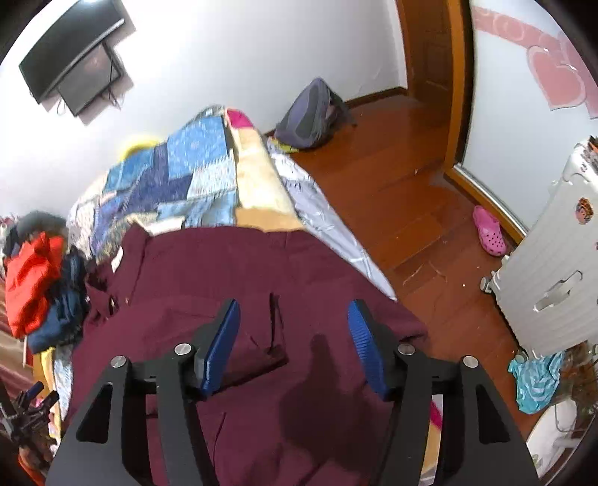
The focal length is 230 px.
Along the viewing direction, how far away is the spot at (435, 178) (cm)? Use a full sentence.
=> The spot at (435, 178) sits 94.0 cm from the camera.
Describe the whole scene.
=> Two black gripper arms with blue pads reach over a maroon garment spread on a bed with a patchwork cover. A pile of clothes sits to the left, and a dark screen is mounted on the white wall. To the right, a backpack, a pink clog and a pale suitcase are on or near the reddish-brown floor.
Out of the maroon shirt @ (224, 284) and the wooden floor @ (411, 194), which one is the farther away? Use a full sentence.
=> Of the maroon shirt @ (224, 284) and the wooden floor @ (411, 194), the more remote from the camera is the wooden floor.
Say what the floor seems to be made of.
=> Polished wood
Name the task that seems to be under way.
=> Folding a garment on a bed
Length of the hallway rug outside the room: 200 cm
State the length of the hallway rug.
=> The hallway rug is 200 cm long.
